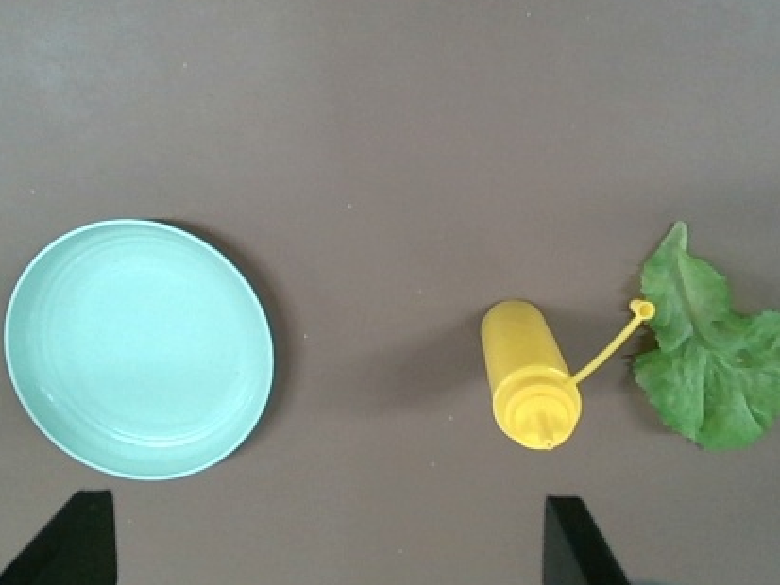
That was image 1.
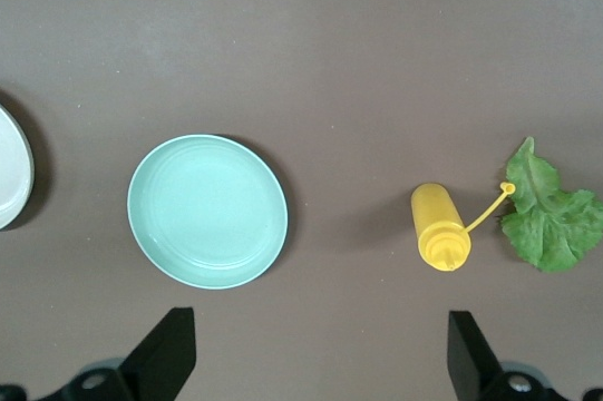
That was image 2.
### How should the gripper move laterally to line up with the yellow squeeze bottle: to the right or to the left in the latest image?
right

